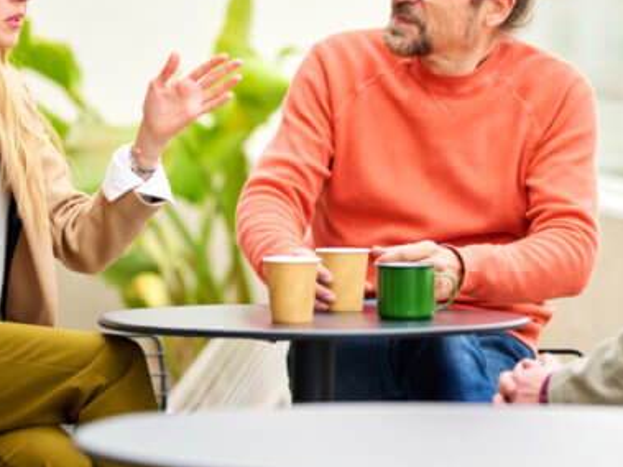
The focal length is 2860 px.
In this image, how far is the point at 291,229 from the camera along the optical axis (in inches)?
190

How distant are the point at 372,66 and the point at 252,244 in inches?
18.2

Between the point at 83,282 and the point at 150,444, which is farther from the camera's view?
the point at 83,282

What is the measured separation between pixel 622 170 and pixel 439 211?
2648 mm

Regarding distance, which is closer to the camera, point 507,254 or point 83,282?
point 507,254

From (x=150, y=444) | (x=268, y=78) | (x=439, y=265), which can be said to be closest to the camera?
(x=150, y=444)

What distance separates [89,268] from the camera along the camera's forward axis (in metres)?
4.83

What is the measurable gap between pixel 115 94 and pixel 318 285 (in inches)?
136

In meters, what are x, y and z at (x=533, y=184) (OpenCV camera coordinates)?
(0.38, -0.08, 4.86)

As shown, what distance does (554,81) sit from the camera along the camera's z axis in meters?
4.99

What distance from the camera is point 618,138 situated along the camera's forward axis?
297 inches

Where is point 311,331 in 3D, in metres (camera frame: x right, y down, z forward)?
(0.00, 0.13, 3.66)

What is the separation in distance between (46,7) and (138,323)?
3.79 meters

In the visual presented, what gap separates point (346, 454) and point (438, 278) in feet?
7.13

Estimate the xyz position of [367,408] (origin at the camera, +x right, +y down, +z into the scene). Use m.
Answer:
(0.05, 0.17, 2.79)

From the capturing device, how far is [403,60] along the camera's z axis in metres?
5.03

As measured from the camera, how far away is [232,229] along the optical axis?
23.4 feet

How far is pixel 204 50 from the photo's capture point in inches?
297

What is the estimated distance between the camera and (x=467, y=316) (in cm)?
417

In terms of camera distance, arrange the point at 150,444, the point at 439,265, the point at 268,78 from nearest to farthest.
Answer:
the point at 150,444 < the point at 439,265 < the point at 268,78

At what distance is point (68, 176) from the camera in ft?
16.3

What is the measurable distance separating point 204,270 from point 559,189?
94.8 inches
